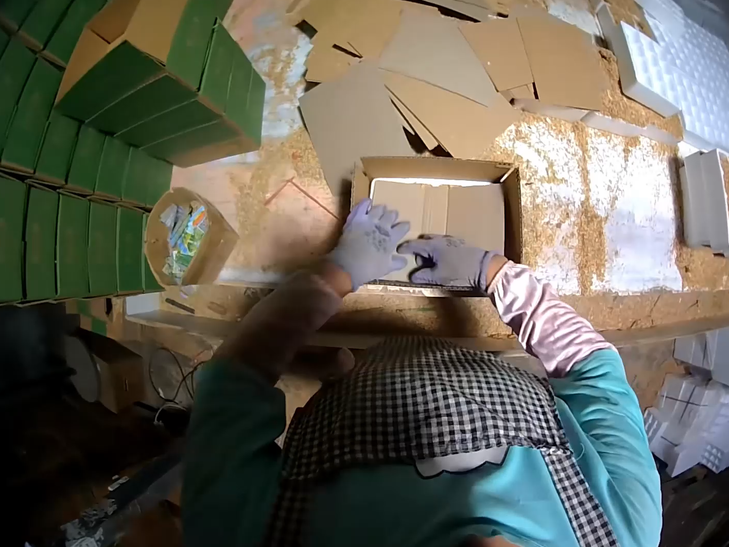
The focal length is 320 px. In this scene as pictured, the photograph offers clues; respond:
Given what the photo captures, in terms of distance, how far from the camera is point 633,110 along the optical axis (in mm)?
481

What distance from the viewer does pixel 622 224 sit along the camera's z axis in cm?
56.1

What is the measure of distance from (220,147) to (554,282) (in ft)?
2.636

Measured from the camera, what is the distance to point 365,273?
0.410 metres

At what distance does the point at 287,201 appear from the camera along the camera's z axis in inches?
26.20

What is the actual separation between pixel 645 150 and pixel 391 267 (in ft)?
2.545

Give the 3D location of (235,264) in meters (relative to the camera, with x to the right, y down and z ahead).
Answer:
(-0.291, -0.018, 0.674)

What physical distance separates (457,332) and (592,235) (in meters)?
0.400

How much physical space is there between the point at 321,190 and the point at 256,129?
0.221m

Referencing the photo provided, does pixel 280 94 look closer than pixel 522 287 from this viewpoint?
No

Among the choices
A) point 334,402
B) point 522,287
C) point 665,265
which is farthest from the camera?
point 665,265

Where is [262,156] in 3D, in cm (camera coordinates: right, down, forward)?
(-24.3, -26.7, 67.4)

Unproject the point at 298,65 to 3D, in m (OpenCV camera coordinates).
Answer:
(-0.181, -0.516, 0.658)

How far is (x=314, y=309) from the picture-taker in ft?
1.201

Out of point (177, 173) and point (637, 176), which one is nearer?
point (637, 176)

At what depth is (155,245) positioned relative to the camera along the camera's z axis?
60.5cm

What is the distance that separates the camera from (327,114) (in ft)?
1.951

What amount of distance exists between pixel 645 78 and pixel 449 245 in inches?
26.44

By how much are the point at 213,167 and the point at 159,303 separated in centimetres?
51.1

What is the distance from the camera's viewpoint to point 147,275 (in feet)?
2.121

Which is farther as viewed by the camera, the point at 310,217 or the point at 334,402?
the point at 310,217

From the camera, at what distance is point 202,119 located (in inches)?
19.26

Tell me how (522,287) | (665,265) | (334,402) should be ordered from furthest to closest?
(665,265) → (522,287) → (334,402)
